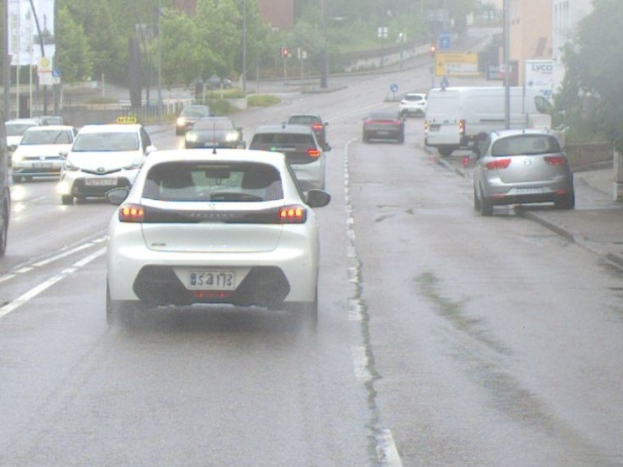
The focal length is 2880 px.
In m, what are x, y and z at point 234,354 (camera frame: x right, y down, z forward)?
(-0.57, 0.89, 21.55)

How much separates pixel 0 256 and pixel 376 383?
48.4 ft

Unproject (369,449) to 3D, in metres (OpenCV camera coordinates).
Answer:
(0.30, 1.11, 14.92)

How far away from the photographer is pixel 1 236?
108 ft

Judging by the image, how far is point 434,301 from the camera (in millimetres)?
28348

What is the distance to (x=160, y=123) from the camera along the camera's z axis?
6142cm

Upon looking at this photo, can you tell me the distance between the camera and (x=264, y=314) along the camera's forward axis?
21.8 meters

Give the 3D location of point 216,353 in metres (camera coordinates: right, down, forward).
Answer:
(-0.70, 0.88, 21.30)

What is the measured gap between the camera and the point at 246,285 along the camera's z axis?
21836mm

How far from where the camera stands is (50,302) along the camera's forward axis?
2713 centimetres

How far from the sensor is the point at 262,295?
21.8 meters

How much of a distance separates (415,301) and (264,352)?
264 inches

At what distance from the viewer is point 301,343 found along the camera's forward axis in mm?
21718

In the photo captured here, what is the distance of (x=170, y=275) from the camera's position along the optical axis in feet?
71.7
